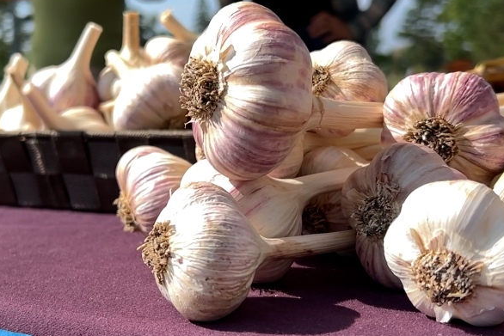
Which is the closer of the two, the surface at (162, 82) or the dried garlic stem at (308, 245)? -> That's the dried garlic stem at (308, 245).
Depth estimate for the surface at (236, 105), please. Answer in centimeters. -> It's about 38.5 cm away.
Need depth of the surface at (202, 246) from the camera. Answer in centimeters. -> Looks like 37.1 cm.
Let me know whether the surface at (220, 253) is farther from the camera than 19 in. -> No
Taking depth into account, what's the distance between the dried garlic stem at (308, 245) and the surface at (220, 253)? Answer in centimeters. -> Roughly 5.7 cm in a straight line.
